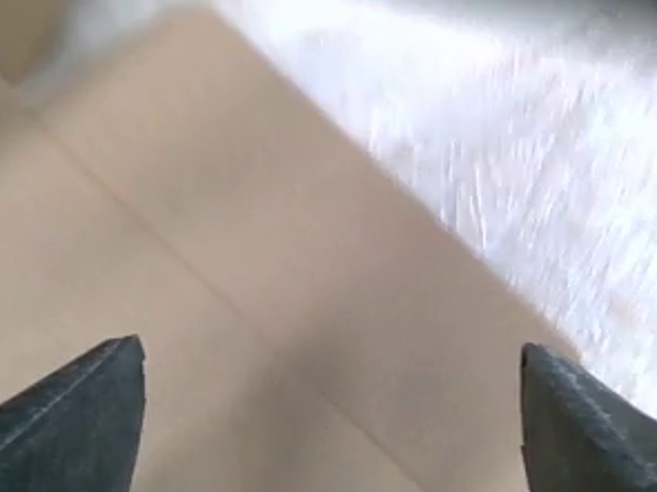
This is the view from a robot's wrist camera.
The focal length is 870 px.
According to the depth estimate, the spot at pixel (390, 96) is 26.6cm from the camera.
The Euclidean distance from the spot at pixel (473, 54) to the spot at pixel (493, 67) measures 0.8cm.
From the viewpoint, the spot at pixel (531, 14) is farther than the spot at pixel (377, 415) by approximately 4.5cm.
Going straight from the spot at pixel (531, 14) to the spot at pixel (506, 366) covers 11.8cm.
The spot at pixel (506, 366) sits 24.9cm from the camera.
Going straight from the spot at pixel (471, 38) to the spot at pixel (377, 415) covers 12.4cm.
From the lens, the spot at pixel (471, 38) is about 27.7cm away.
